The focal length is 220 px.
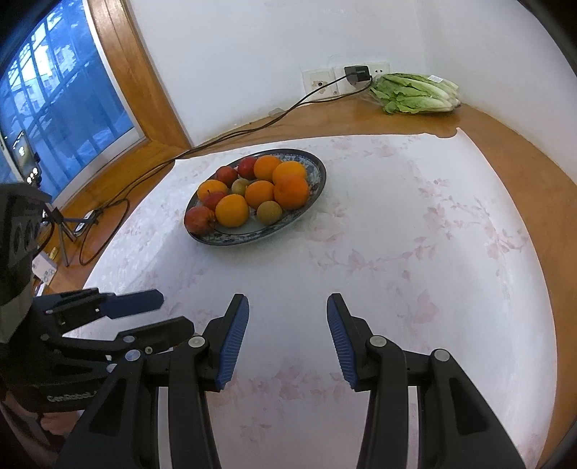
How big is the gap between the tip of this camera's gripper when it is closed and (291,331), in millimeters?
37

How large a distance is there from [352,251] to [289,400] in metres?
0.128

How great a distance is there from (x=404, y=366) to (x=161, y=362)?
0.090 m

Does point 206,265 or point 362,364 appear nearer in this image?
point 362,364

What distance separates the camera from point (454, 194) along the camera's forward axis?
184 mm

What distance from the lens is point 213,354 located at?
7.2cm

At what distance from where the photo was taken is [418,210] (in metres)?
0.187

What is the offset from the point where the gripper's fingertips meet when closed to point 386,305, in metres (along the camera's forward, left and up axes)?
(0.016, -0.069, -0.009)

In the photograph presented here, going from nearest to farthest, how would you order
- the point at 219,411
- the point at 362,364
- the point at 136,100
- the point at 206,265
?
1. the point at 362,364
2. the point at 219,411
3. the point at 206,265
4. the point at 136,100

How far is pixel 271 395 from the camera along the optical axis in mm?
125

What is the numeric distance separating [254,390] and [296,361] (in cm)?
3.7

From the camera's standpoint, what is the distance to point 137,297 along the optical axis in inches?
5.71

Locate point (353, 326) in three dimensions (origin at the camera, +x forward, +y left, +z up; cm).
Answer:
(8.7, -2.7, -3.6)

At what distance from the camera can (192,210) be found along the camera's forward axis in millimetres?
216

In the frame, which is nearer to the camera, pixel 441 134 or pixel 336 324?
pixel 336 324

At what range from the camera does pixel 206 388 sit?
6.3cm

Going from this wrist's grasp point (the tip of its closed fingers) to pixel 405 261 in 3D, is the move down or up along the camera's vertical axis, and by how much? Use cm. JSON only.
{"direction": "up", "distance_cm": 2.1}

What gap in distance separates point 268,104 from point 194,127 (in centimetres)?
20.1

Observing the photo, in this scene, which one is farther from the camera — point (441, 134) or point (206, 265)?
point (441, 134)

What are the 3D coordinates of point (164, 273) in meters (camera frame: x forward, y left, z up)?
(0.224, 0.142, -0.036)

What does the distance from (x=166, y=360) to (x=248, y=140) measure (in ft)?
1.483

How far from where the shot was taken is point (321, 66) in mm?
440

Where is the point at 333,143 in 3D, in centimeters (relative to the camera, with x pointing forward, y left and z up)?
(31.9, -7.0, 15.5)

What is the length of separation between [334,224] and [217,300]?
12.8 cm

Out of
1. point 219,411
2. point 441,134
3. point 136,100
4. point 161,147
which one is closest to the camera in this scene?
point 219,411

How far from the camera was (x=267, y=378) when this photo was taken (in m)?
0.133

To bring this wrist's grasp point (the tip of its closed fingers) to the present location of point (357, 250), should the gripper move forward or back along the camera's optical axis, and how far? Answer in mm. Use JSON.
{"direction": "forward", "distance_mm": 53}
